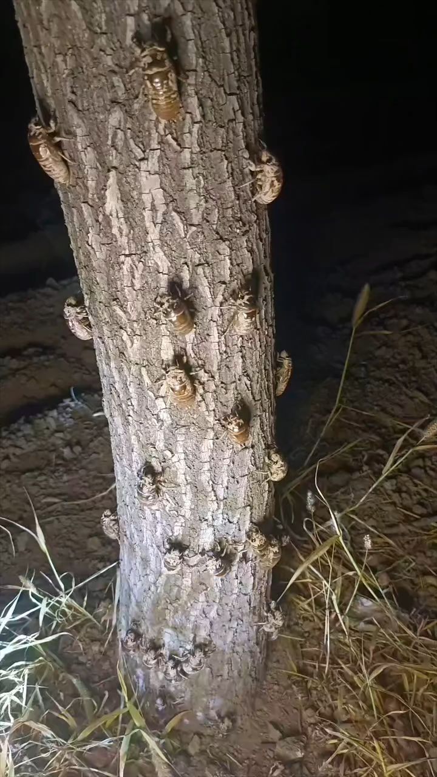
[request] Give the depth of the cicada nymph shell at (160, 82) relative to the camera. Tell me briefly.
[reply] About 342 millimeters.
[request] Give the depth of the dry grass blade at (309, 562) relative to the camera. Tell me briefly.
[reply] About 624 millimeters.
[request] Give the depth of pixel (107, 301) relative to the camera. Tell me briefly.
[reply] About 426 millimeters.
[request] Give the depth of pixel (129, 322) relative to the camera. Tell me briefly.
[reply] About 426 millimeters.
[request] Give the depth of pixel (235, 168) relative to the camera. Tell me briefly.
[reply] About 389 millimeters.
